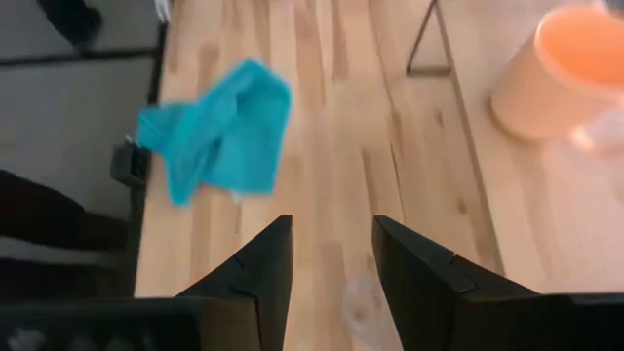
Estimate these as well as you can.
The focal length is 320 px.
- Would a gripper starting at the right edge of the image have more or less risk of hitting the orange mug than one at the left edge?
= more
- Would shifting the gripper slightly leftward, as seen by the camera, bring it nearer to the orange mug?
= no
